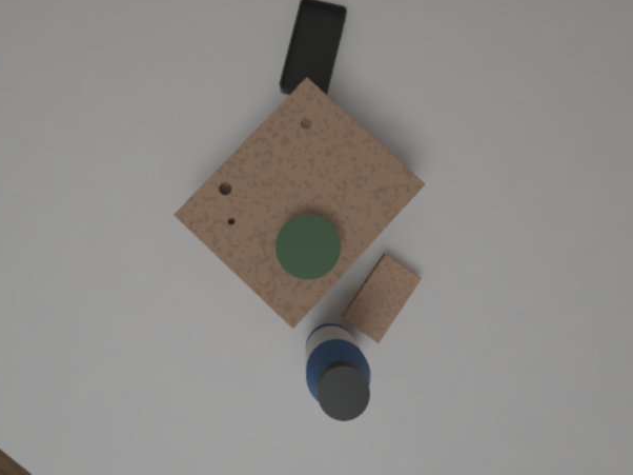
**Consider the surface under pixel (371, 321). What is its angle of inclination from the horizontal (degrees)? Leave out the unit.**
0

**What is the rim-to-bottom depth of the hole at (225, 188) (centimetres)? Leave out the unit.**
1.3

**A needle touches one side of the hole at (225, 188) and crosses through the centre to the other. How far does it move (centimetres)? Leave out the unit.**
1.0

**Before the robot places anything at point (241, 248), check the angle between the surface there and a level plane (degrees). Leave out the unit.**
0

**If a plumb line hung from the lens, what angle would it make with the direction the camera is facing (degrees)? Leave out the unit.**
4

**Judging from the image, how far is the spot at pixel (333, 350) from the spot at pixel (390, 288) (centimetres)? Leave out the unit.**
10.0

